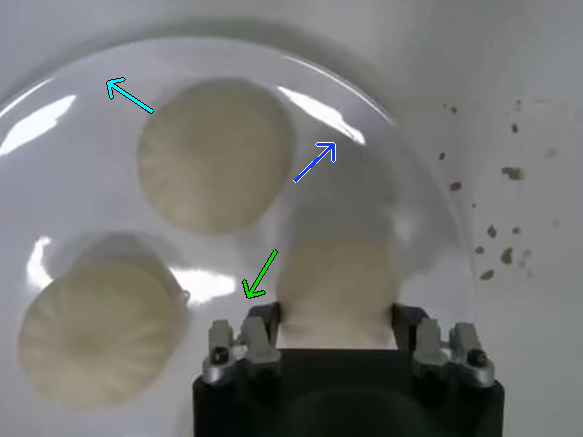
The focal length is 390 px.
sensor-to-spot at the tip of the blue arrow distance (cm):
23.7
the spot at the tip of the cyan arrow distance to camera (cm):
22.2
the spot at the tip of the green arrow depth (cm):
25.1
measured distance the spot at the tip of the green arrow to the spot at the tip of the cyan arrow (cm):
14.8
